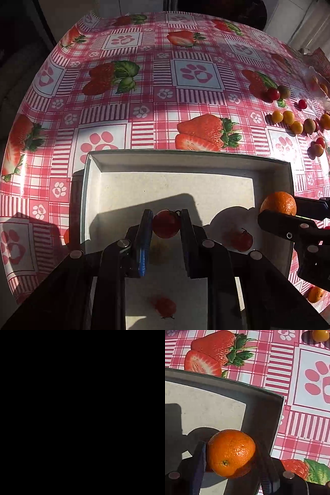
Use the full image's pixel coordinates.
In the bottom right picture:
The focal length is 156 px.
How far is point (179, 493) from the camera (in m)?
0.065
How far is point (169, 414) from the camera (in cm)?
18.7
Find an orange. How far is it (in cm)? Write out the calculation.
Pixel: (231, 453)
Opposite edges: (207, 446), (251, 460)
Apparent span = sqrt((251 - 207)^2 + (460 - 446)^2) = 46 px
Actual span ≈ 3.3 cm
Depth = focal length * actual span / apparent span = 156 * 3.3 / 46 = 11.2 cm
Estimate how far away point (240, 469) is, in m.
0.103
